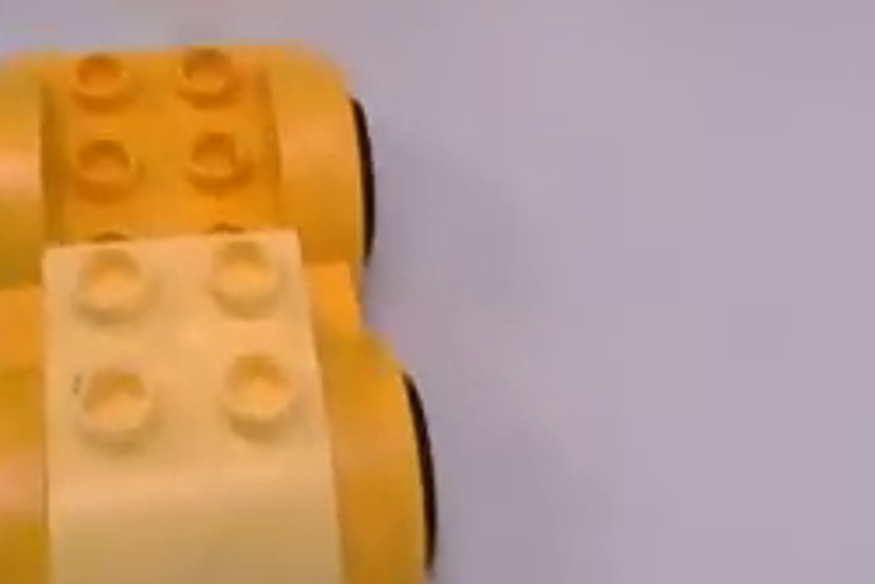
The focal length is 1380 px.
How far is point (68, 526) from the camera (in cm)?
15.0
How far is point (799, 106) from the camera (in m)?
0.25
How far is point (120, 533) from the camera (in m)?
0.15
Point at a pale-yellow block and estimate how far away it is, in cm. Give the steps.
Position in the image: (190, 456)
Opposite edges: (47, 481), (330, 460)
Size in pixels = sqrt((330 - 47)**2 + (481 - 460)**2) = 284 px
Actual size ~ 3.1 cm
Depth = focal length * actual size / size in pixels = 1380 * 3.1 / 284 = 15.1 cm
